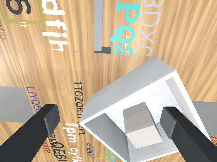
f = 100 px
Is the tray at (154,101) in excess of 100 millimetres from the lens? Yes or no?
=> yes
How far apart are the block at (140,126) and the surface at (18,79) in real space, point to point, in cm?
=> 17.5 centimetres
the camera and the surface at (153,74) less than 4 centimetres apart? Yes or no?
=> no
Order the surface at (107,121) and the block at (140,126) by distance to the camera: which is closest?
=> the block at (140,126)
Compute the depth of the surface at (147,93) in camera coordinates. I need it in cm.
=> 13.9 centimetres
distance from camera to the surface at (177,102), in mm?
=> 144 millimetres
